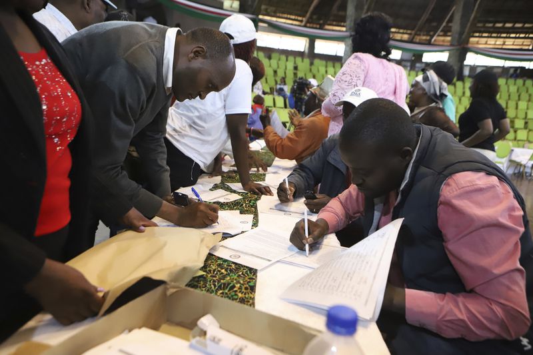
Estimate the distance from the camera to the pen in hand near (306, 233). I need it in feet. ~4.8 feet.
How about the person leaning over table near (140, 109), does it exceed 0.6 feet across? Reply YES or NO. YES.
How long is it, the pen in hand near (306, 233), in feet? ~0.5 feet.
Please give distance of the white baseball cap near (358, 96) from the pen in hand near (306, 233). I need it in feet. ~2.9 feet.
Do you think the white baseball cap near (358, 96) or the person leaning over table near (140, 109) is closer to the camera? The person leaning over table.
